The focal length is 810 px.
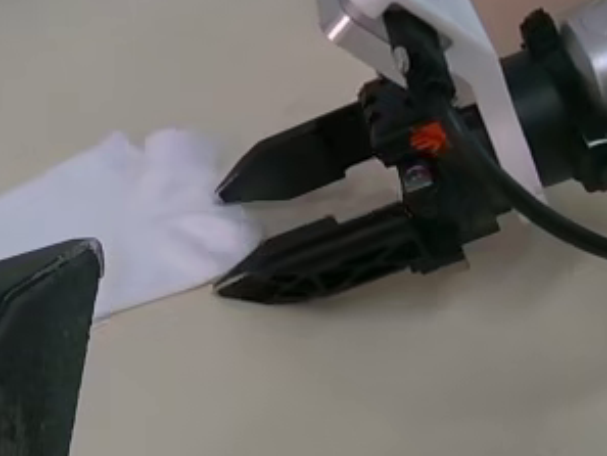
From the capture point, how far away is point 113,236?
0.310 meters

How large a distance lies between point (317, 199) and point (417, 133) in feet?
0.298

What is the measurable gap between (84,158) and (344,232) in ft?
0.449

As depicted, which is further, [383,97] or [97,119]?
[97,119]

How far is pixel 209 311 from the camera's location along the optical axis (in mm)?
283

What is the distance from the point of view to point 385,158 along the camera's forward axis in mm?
263

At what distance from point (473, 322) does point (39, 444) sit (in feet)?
0.732

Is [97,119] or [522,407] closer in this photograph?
[522,407]

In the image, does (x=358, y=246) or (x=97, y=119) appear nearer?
(x=358, y=246)

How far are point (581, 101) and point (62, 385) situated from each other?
20.9 cm

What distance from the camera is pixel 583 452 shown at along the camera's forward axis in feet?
0.806

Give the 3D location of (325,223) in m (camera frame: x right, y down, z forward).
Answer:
(0.007, -0.002, 0.279)

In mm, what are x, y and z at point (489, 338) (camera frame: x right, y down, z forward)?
(63, 37, 281)

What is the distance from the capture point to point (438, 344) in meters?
0.277

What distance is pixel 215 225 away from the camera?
31.8 cm

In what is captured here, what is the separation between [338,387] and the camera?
26.0 centimetres

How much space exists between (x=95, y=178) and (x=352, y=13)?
0.524ft

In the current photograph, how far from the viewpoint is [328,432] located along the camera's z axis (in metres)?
0.246

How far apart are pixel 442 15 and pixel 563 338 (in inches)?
4.91

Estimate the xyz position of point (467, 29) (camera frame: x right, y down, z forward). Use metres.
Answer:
(0.046, -0.056, 0.228)

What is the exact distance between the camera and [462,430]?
0.250 metres
